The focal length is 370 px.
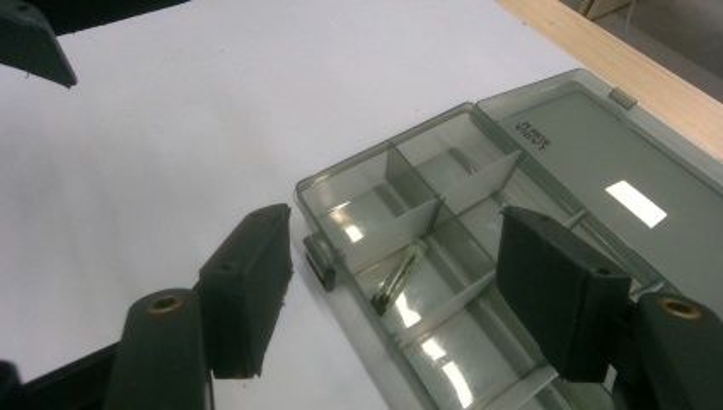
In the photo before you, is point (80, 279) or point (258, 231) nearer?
point (258, 231)

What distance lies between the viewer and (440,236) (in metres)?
0.22

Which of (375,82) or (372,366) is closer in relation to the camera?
(372,366)

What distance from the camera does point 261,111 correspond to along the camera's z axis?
29.4 cm

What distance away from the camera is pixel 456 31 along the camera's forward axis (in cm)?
35.5

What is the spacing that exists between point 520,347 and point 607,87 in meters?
0.23

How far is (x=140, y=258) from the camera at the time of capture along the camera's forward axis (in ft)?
0.74

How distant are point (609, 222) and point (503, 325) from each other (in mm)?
106

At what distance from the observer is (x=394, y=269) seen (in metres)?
0.22

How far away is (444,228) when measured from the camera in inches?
8.35

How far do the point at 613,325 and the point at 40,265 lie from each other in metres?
0.28

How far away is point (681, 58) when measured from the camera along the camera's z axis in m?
1.42

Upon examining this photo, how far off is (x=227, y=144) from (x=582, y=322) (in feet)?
0.85

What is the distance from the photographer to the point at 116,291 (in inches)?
8.40

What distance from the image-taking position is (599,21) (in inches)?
60.30

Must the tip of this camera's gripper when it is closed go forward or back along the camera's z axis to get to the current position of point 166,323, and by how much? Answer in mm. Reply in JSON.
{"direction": "back", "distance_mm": 53}

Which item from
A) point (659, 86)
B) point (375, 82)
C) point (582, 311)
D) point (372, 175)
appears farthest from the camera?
point (659, 86)

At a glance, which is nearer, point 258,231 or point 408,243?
point 258,231

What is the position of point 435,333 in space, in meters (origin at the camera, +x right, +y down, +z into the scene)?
(0.041, 0.070, 0.202)

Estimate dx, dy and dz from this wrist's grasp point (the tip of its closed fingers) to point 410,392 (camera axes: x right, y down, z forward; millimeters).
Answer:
(16, 88, 75)

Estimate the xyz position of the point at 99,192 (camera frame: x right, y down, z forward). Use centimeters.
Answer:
(-17.7, -0.9, 25.0)

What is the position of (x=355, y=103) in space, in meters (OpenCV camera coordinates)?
(-0.004, -0.082, 0.301)

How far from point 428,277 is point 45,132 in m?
0.30

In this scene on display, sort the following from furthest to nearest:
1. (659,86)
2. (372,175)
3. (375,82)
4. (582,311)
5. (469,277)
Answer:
(659,86) > (375,82) > (372,175) > (469,277) > (582,311)

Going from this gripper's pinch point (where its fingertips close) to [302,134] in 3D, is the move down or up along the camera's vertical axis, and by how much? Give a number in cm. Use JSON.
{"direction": "up", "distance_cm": 6.0}

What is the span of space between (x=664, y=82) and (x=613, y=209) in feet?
0.65

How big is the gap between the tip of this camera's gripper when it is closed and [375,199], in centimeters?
13.6
